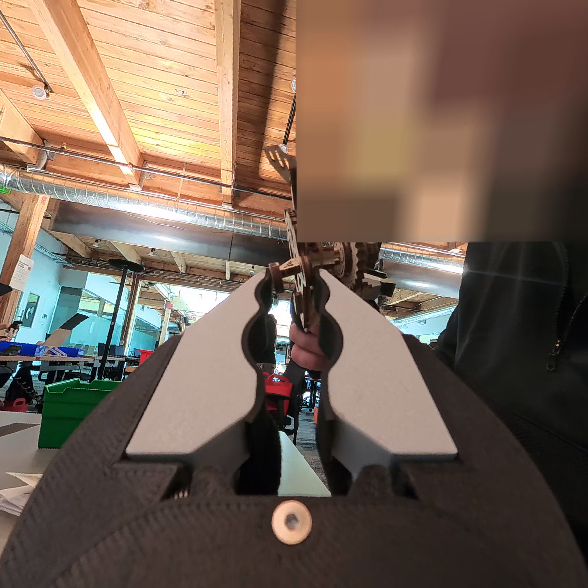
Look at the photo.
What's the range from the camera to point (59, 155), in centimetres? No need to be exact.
Looks like 430cm.

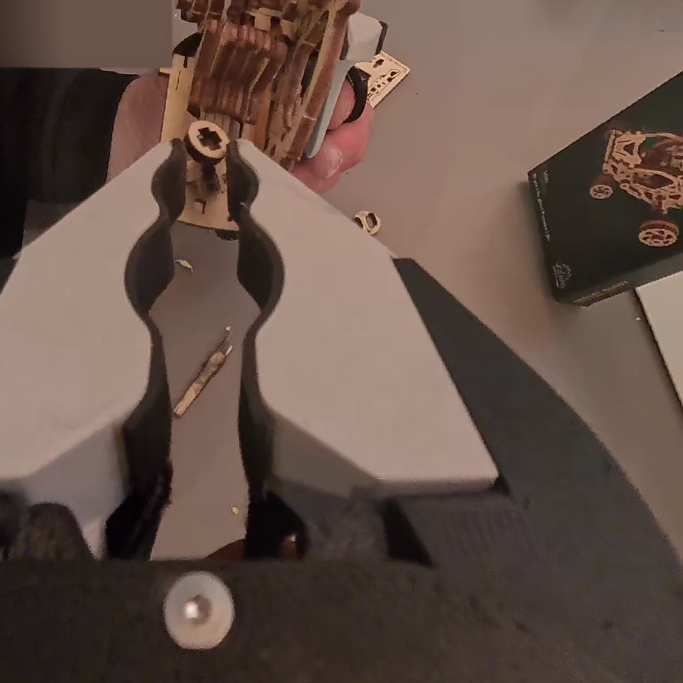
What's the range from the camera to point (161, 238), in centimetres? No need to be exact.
Looks like 10cm.

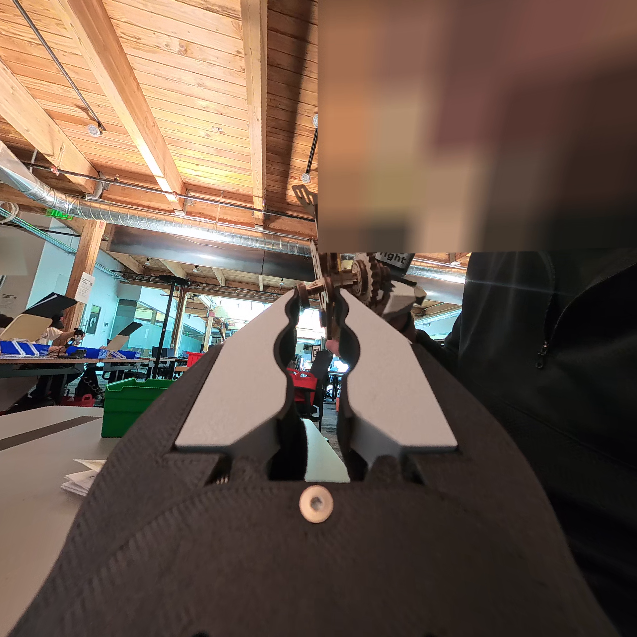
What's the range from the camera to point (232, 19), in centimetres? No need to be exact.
Looks like 208cm.

